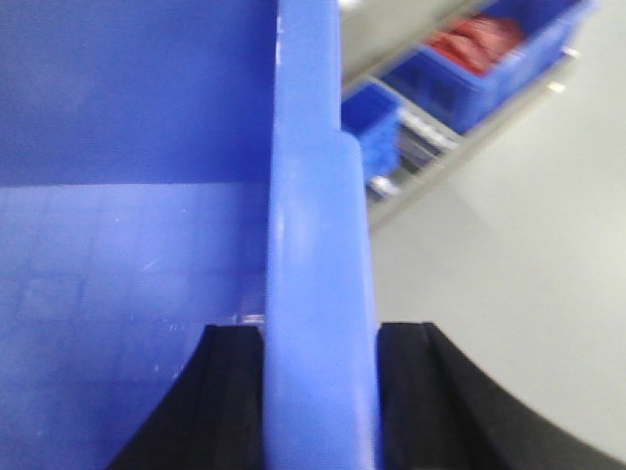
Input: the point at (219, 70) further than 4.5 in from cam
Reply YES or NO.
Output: YES
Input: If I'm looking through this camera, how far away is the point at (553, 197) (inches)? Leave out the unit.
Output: 49.1
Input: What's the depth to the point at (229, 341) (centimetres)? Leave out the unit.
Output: 10.4
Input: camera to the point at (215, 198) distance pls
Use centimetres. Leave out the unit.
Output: 31.9
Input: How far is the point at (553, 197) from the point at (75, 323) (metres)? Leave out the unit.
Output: 1.215
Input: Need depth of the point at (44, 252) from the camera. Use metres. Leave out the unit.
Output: 0.303
